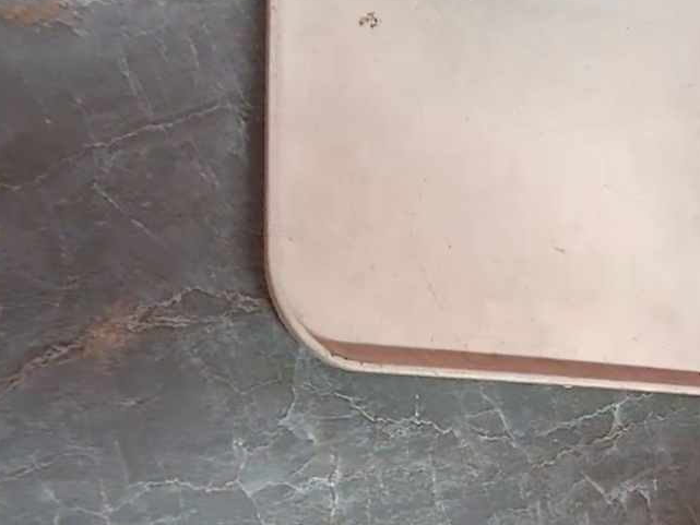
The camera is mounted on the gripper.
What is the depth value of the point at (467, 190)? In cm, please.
29.2 centimeters.
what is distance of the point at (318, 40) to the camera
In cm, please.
28.4 centimeters.
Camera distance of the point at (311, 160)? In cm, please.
27.0 centimeters.
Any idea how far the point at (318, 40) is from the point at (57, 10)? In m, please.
0.089 meters.
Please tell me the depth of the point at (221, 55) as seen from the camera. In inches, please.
10.7 inches.
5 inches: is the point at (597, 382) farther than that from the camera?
Yes.
